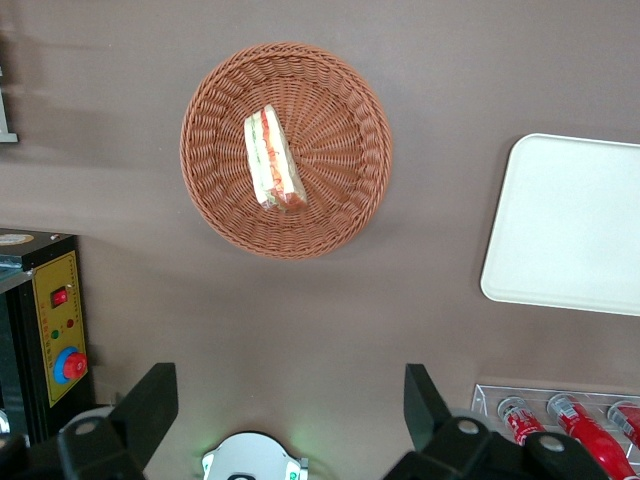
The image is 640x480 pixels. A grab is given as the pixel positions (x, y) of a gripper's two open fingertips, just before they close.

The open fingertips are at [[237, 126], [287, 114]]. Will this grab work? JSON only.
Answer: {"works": false, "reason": "slips"}

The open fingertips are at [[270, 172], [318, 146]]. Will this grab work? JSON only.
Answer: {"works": false, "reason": "finger_hits_object"}

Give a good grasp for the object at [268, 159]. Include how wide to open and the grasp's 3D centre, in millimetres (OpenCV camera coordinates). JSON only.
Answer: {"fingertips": [[244, 182], [297, 154]], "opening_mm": 78, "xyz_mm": [-67, -99, 501]}

